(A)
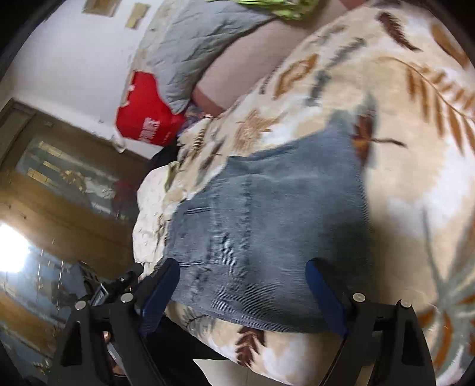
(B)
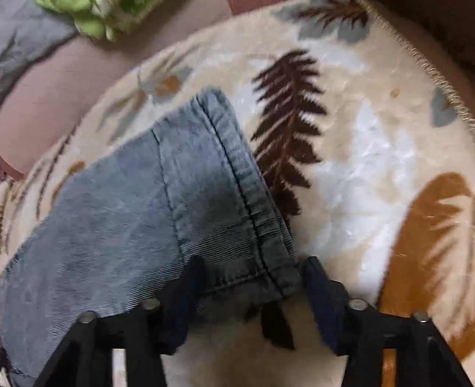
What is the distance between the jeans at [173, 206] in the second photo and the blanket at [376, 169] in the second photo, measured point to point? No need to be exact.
Approximately 5 inches
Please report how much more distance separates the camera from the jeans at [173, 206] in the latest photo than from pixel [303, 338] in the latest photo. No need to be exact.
Approximately 2 inches
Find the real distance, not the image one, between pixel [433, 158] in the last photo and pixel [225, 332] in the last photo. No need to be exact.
Approximately 7 inches
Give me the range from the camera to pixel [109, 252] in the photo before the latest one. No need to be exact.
Approximately 41 inches
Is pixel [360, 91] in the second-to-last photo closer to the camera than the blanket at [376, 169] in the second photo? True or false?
False
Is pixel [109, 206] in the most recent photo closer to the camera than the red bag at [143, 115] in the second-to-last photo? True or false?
True
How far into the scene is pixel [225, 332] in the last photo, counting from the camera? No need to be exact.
Approximately 5 inches
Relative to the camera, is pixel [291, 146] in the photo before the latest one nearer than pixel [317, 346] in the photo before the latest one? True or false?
False
